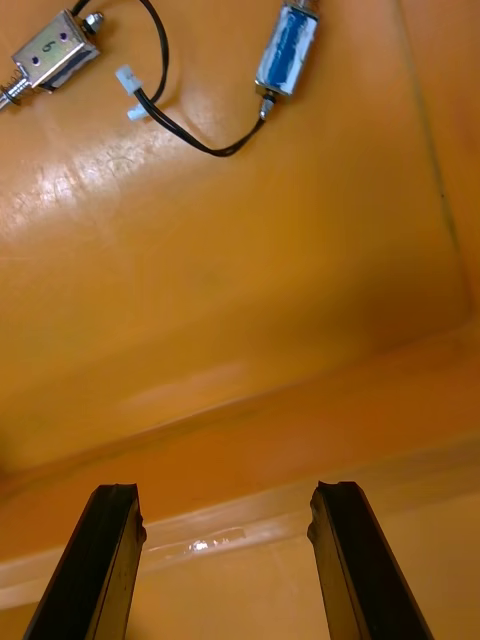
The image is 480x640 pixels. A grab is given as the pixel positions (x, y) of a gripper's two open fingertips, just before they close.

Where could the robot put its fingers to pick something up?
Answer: [[138, 137], [190, 91]]

